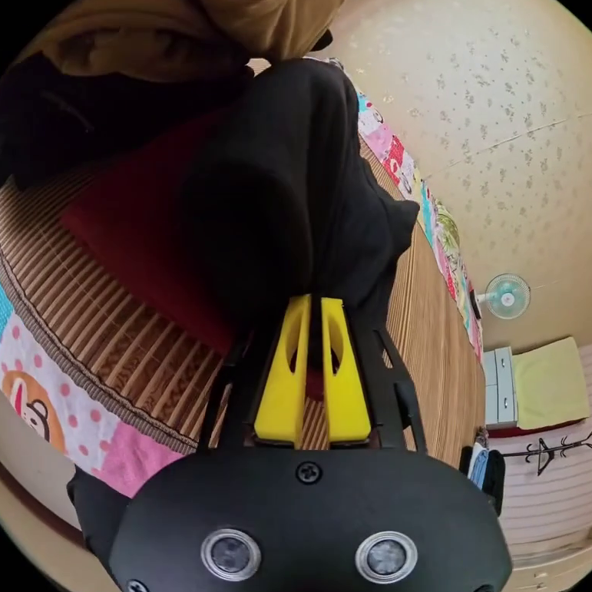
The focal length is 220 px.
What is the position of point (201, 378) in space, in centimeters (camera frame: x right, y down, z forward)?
(-9.5, 7.9, 19.5)

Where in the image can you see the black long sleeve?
(285, 181)

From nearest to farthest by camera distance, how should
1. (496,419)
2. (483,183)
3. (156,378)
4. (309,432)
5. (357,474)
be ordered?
(357,474), (156,378), (309,432), (483,183), (496,419)

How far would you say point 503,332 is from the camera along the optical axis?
1.924 meters

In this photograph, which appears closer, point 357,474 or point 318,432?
point 357,474

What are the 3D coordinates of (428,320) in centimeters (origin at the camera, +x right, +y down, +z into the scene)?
(44.4, 8.0, 63.7)

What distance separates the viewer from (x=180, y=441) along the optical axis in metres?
0.161

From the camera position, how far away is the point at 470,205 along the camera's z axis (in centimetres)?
133.6

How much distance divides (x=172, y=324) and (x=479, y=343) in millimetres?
2125

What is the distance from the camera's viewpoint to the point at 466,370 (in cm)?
92.3

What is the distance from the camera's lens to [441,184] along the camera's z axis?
4.472 ft

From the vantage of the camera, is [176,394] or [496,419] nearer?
[176,394]

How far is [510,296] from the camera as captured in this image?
130.4 centimetres

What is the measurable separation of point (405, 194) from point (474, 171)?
1026mm

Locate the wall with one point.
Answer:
[530,81]

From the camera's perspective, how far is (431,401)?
20.26 inches

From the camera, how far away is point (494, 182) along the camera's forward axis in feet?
3.618

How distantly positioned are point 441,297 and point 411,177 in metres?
0.803

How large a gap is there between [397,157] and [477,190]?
0.868m

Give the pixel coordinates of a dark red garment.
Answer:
(139, 227)
